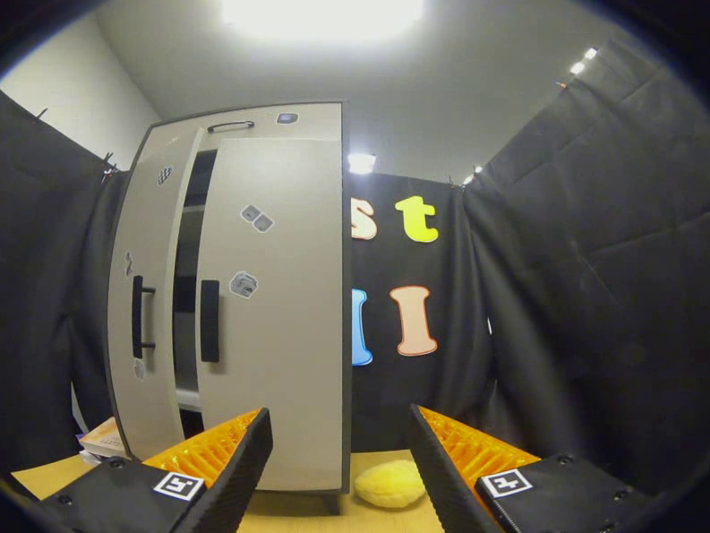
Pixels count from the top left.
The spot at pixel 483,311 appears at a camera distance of 1.04 metres.
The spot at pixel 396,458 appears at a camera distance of 0.76 metres.
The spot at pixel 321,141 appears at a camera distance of 0.51 metres.
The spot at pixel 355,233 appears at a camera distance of 1.07 metres.
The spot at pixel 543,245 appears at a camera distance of 0.77 metres.
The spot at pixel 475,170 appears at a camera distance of 1.20 metres.
